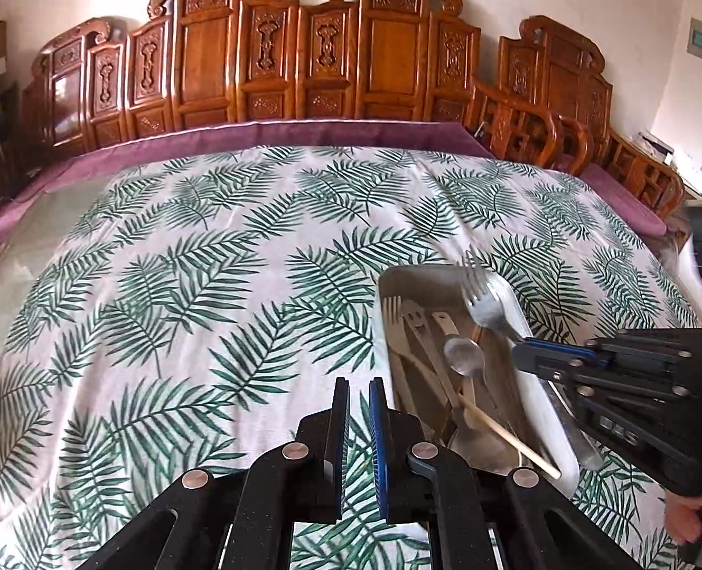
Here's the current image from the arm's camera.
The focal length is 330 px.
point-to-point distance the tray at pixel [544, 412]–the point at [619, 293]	312 mm
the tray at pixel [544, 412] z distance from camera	197 mm
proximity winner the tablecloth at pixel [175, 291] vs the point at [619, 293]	the tablecloth at pixel [175, 291]
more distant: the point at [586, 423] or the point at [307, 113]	the point at [307, 113]
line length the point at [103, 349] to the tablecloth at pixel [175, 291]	100 mm
